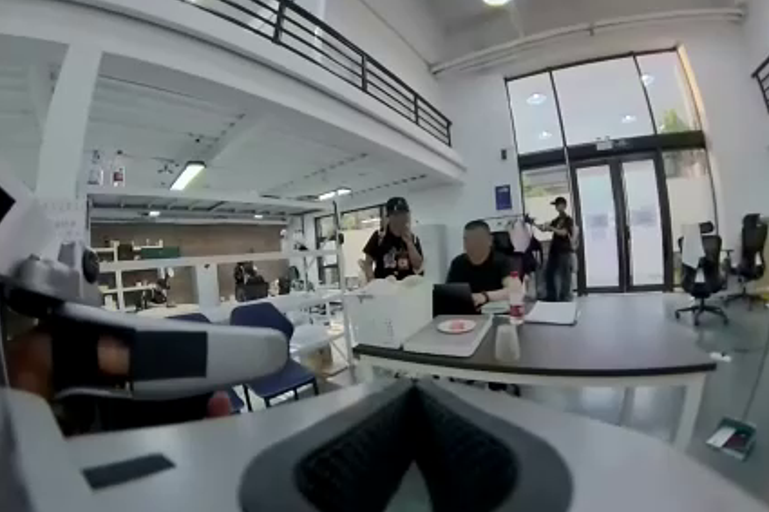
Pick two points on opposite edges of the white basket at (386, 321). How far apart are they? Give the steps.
True size ≈ 20.2 cm
Opposite edges: (387, 293), (398, 346)
Size in the image = √((398 - 387)² + (346 - 293)²) = 54 px
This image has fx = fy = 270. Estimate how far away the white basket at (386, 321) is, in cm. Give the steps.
Depth = focal length · true size / size in the image = 270 · 20.2 / 54 = 101.0 cm
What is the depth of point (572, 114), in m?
4.364
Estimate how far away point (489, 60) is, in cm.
457.9
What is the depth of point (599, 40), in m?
3.775
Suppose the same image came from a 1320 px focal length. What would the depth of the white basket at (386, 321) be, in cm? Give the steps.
Depth = focal length · true size / size in the image = 1320 · 20.2 / 54 = 493.8 cm
